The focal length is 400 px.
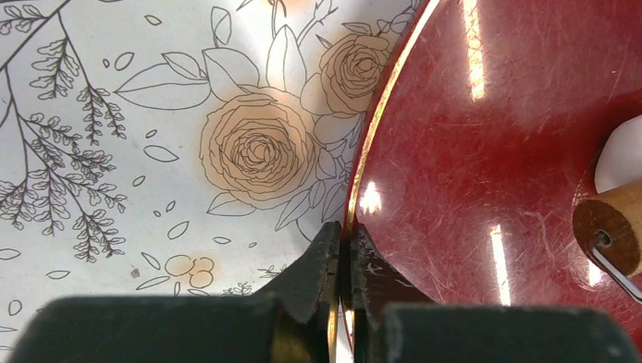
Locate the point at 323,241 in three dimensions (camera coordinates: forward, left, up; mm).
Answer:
(119, -1, -18)

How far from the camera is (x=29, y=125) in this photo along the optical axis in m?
0.12

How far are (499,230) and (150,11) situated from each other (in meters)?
0.15

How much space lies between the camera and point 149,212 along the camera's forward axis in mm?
134

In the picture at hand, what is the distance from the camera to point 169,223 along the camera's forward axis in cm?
13.8

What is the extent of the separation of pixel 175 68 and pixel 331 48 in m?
0.05

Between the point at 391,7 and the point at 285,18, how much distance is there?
34mm

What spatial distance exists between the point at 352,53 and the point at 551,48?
7.5cm

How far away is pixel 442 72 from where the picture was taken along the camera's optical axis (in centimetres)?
13.2

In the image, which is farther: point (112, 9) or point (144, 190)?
point (144, 190)

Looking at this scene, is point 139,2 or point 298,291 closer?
point 298,291

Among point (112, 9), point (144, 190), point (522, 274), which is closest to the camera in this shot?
point (112, 9)

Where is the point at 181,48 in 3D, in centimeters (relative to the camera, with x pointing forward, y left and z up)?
(11.7, 4.0, 3.8)

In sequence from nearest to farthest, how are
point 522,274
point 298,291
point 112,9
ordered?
1. point 298,291
2. point 112,9
3. point 522,274

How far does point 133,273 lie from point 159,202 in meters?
0.03

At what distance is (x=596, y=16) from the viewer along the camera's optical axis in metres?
0.14

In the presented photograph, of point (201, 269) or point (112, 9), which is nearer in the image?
point (112, 9)

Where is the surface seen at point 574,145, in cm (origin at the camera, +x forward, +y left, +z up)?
(15.8, -10.6, 1.5)

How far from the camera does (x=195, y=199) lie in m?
0.14

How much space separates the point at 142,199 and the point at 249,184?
1.33 inches

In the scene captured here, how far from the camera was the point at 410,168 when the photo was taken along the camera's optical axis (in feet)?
0.47

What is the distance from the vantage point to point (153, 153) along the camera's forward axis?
127mm

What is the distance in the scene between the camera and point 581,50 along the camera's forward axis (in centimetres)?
14.2
